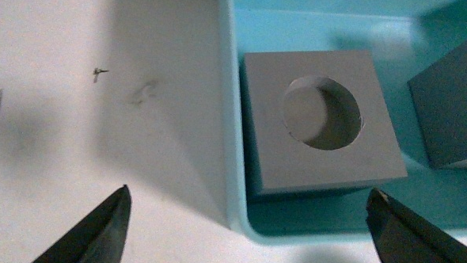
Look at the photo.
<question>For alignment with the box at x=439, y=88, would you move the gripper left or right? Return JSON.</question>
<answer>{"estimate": "right"}</answer>
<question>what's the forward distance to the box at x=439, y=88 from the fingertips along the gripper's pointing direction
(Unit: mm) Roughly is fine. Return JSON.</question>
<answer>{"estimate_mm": 172}</answer>
